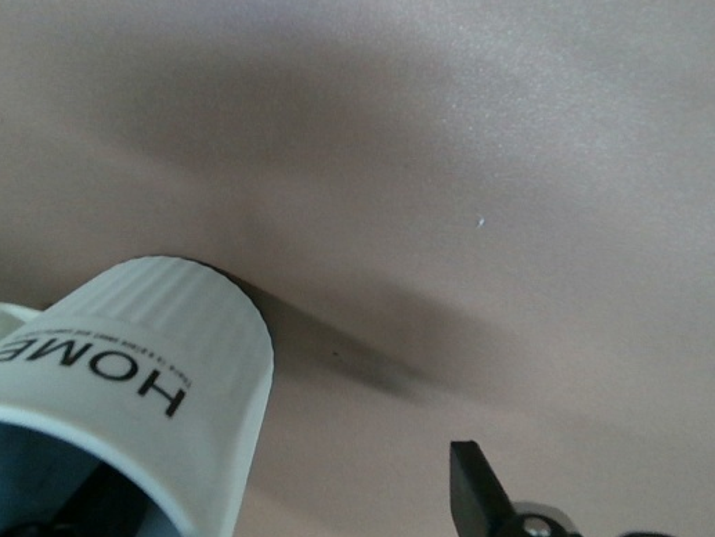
(1) Identify the one closer to the camera: point <246, 60> or point <657, 420>.
Solution: point <246, 60>
(2) How far away from the viewer does point <324, 115> sit?
Solution: 6.6 inches
(3) Please tell me whether point <89, 309> or point <329, 508> is farther from the camera.
Solution: point <329, 508>
(4) Can you estimate how far point <324, 115> is from point <657, 420>?
Solution: 6.4 inches
(5) Say the depth of point <641, 255>.
Solution: 7.1 inches
